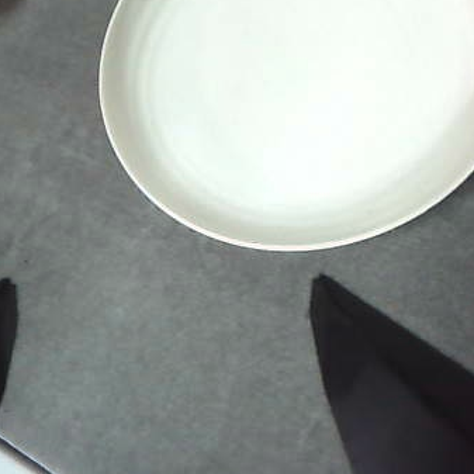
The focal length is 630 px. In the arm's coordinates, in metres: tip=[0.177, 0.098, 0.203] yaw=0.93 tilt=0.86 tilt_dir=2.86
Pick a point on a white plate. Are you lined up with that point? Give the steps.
White plate: pixel (311, 59)
Where the gripper would land, going straight down: (315, 374)
Error right in the image ~ 0.014 m
Error up in the image ~ 0.150 m
Image right, in the arm's axes = (cos(yaw), sin(yaw)) = (cos(0.93), sin(0.93)) = (0.598, 0.802)
Image up, in the arm's axes = (-sin(yaw), cos(yaw)) = (-0.802, 0.598)
Move = error right * image right + error up * image up = 0.014 * (0.598, 0.802) + 0.150 * (-0.802, 0.598) = (-0.112, 0.101) m
Goal = tip + move = (0.177, 0.098) + (-0.112, 0.101) = (0.065, 0.199) m
Length of the move = sqrt((-0.112)**2 + 0.101**2) = 0.151 m
Lined up (within 0.02 m)? 0.151 >= 0.02, so no
